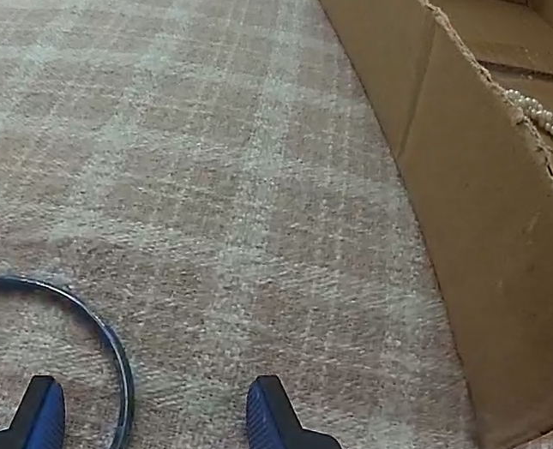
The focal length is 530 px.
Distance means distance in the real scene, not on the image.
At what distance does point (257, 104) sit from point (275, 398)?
0.373 ft

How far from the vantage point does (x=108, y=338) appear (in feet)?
0.41

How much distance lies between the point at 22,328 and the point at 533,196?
0.418 ft

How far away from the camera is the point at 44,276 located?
5.23 inches

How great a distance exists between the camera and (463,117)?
13.1 centimetres

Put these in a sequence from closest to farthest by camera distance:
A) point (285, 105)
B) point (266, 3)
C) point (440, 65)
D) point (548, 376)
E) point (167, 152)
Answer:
point (548, 376) → point (440, 65) → point (167, 152) → point (285, 105) → point (266, 3)

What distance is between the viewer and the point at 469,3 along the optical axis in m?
0.27

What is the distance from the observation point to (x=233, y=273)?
145mm

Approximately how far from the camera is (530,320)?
0.11 m

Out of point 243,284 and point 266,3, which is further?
point 266,3

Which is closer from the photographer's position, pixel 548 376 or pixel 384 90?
pixel 548 376

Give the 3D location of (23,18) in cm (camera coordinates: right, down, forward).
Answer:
(-10.8, -9.5, 20.4)

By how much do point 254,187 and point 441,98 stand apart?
64 mm

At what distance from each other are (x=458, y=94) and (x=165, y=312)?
3.81 inches

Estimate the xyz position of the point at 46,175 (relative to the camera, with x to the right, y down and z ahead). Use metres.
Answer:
(-0.071, -0.016, 0.153)

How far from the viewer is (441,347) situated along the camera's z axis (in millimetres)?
144

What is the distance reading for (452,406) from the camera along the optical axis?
13.4 centimetres
